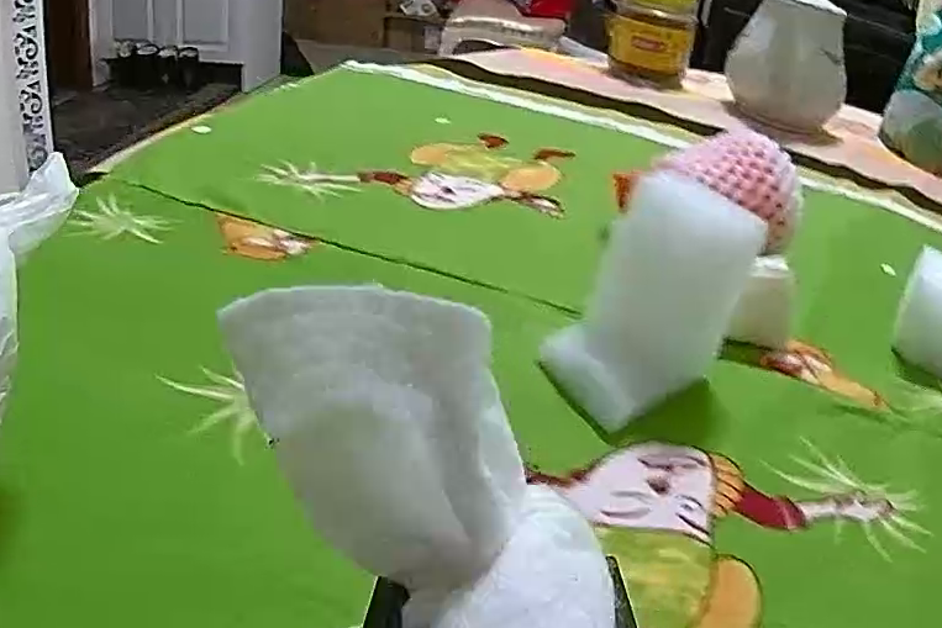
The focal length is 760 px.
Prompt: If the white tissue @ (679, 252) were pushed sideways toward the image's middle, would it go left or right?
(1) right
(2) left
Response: 2

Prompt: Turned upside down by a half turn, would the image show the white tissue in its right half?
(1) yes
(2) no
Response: 2

